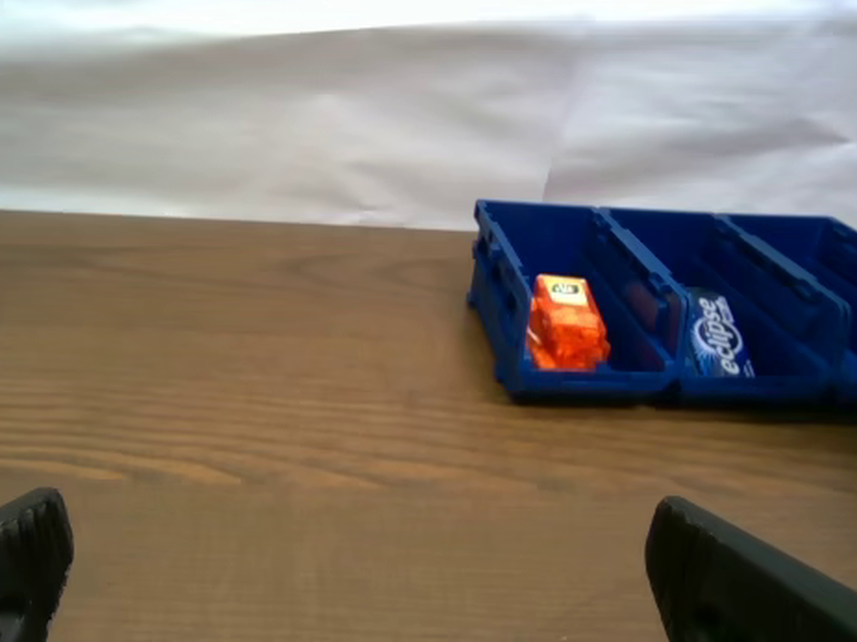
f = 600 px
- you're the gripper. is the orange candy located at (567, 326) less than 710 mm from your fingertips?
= Yep.
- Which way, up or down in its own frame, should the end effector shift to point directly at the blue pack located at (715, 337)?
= down
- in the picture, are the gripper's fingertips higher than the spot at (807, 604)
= Yep.
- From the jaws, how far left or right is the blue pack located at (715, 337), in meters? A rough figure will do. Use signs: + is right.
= +0.23
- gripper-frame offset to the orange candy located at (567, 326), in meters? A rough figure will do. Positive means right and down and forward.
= +0.13, +0.11, +0.29
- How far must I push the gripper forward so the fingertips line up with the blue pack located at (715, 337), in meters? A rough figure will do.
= 0.30
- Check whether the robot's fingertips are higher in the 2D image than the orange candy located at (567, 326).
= Nope.
